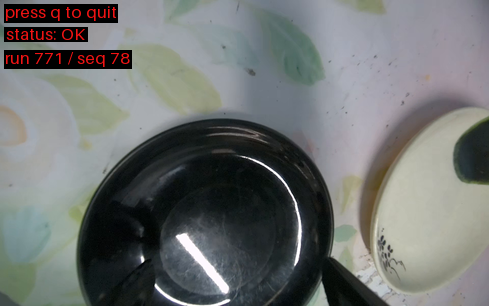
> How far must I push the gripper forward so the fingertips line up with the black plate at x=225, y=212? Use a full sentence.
To be level with the black plate at x=225, y=212, the gripper must still advance 29 mm.
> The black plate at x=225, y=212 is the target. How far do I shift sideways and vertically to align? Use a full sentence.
To center the black plate at x=225, y=212 on the tool axis, the gripper moves 8 mm left and 11 mm up.
